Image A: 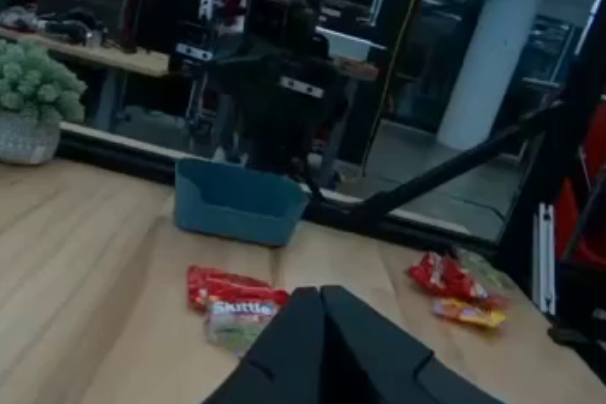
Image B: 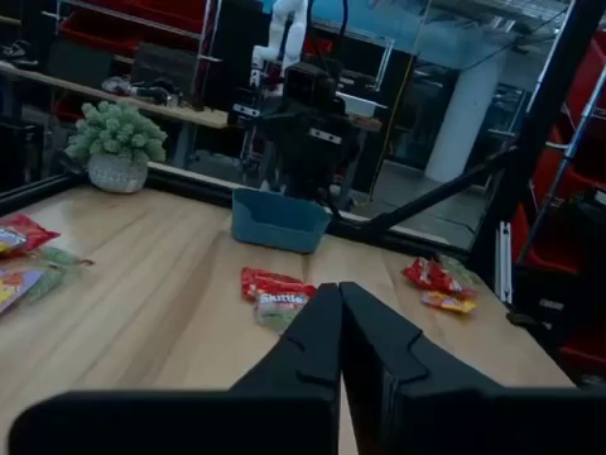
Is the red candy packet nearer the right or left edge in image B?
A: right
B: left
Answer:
A
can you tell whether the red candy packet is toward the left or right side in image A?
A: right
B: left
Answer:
A
